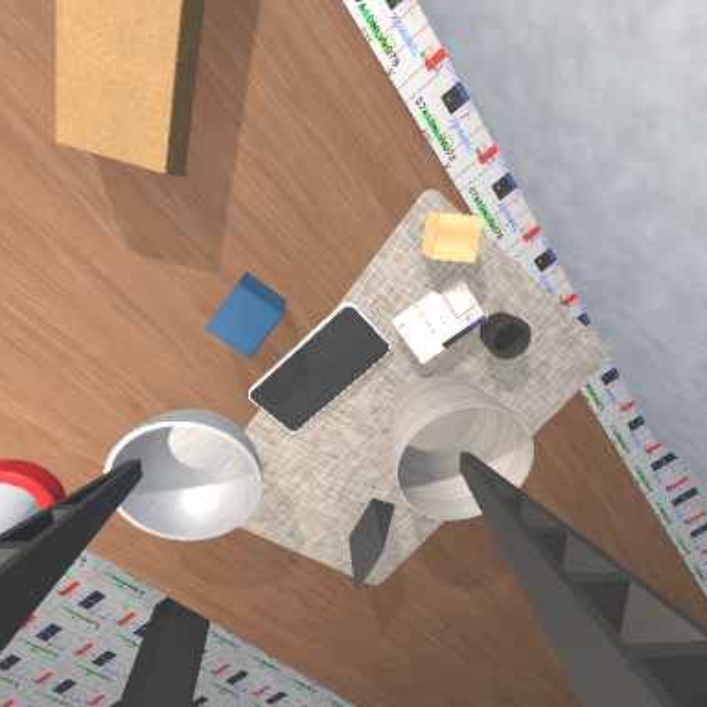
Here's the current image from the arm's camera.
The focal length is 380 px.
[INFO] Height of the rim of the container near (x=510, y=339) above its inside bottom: 2 cm
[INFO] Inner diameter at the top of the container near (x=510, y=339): 3 cm
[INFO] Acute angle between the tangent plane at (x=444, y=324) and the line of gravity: 90 degrees
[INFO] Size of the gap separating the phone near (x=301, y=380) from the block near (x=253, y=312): 3 cm
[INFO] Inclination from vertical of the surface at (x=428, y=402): 8 degrees
